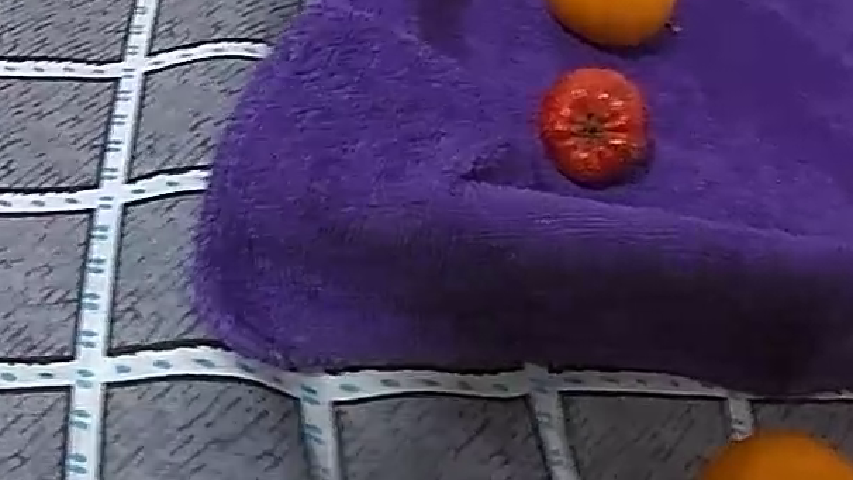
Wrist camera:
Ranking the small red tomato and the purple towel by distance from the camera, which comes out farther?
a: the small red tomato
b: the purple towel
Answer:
b
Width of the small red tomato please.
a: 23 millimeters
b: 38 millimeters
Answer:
a
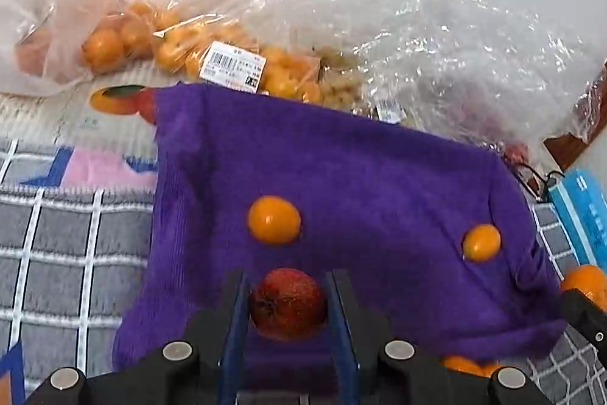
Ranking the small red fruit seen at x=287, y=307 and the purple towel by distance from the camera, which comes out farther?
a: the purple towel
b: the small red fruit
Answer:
a
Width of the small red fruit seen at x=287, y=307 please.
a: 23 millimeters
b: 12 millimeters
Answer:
a
